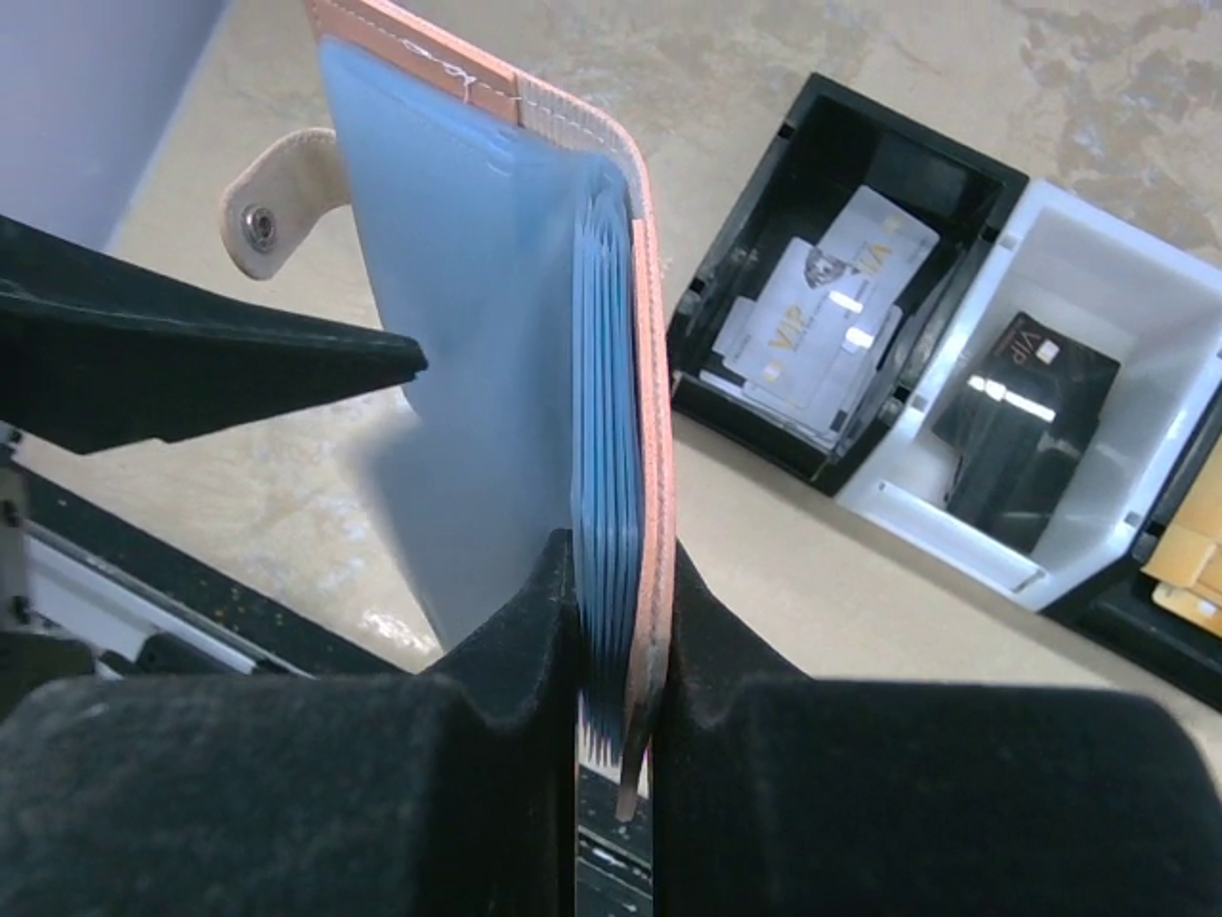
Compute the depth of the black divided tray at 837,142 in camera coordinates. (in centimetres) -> 40.2 centimetres
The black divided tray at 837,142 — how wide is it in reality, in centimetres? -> 11.9 centimetres
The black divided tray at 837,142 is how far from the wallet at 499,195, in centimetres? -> 33.1 centimetres
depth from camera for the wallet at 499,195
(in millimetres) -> 130 millimetres
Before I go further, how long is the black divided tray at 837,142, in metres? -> 0.182 metres
